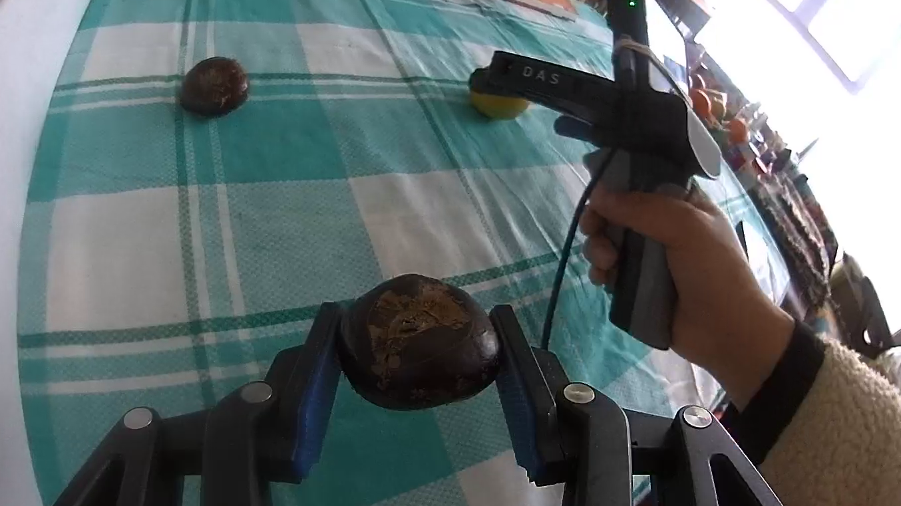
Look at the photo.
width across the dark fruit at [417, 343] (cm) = 3.8
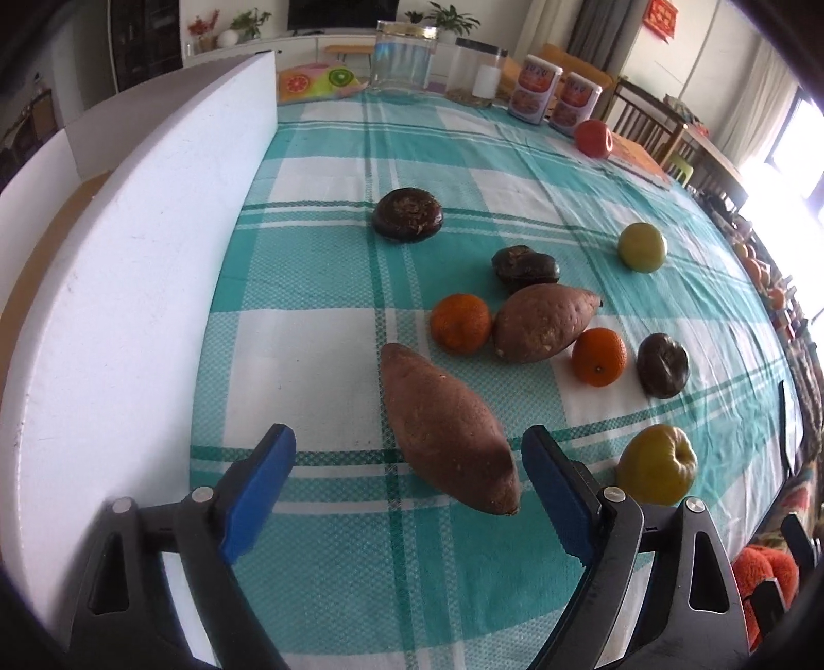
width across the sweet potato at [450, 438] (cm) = 3.8
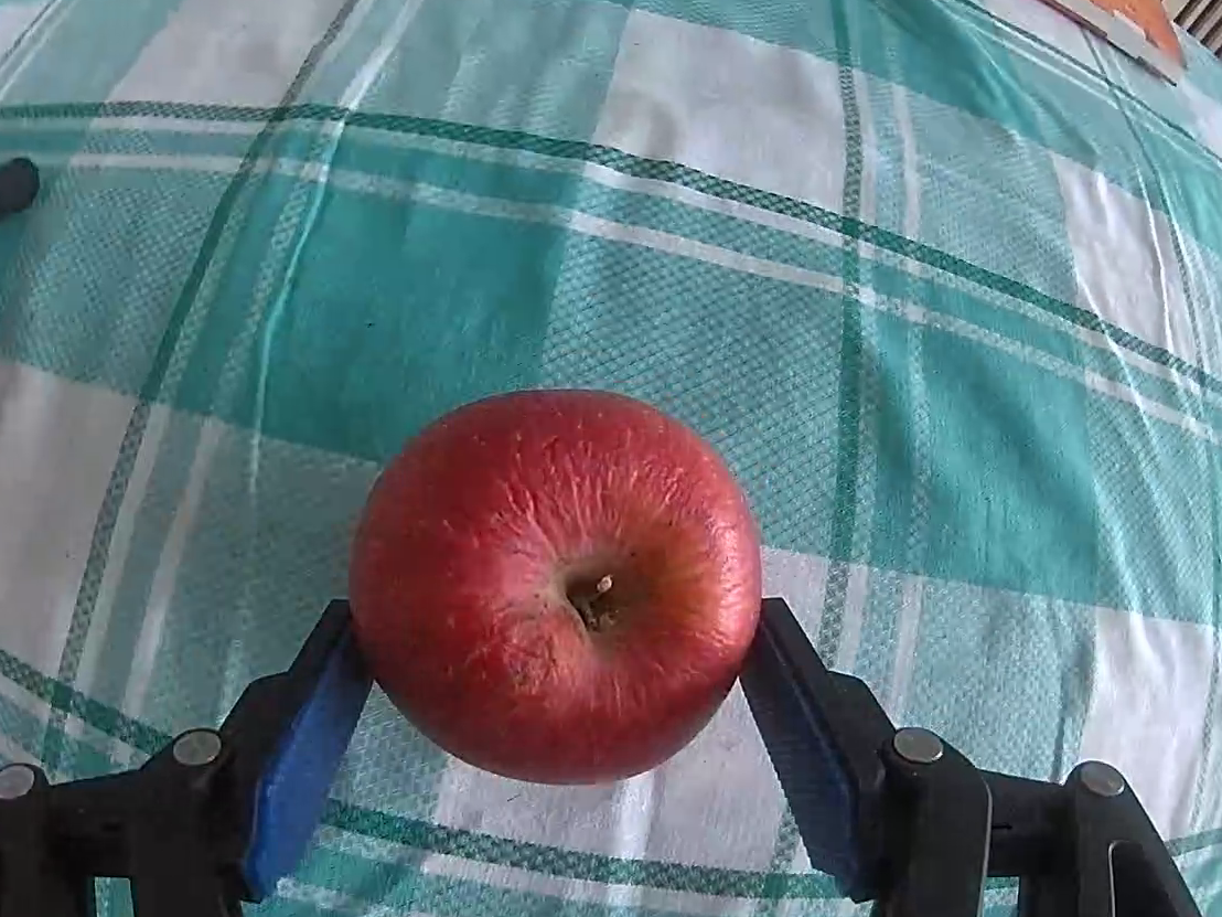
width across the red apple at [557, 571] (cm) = 6.2
